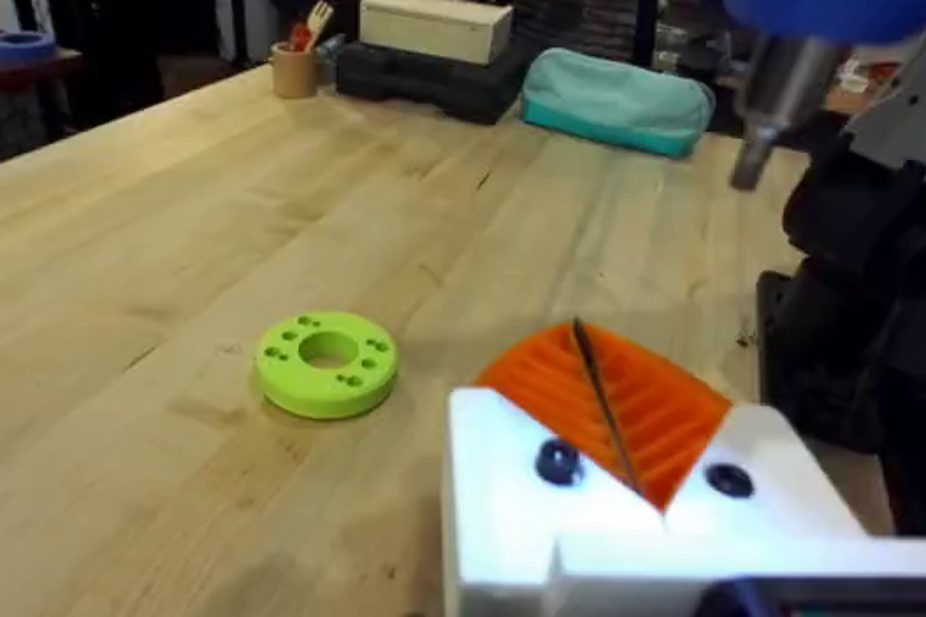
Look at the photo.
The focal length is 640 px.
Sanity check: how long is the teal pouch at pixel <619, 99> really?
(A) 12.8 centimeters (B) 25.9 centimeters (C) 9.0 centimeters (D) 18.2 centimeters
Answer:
B
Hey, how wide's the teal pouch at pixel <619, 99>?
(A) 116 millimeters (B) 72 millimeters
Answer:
A
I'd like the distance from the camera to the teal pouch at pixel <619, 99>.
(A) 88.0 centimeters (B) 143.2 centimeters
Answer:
A
